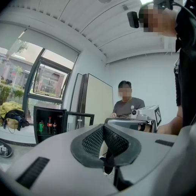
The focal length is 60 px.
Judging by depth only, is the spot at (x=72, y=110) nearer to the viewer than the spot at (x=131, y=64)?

yes

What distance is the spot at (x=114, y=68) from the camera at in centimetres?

173 centimetres

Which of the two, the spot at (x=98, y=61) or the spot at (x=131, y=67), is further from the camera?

the spot at (x=98, y=61)

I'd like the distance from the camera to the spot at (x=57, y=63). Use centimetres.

117 centimetres

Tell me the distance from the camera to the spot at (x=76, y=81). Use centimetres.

122 centimetres

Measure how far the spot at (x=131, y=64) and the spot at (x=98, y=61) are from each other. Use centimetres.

105 centimetres

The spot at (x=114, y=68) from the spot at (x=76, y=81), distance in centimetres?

128 centimetres

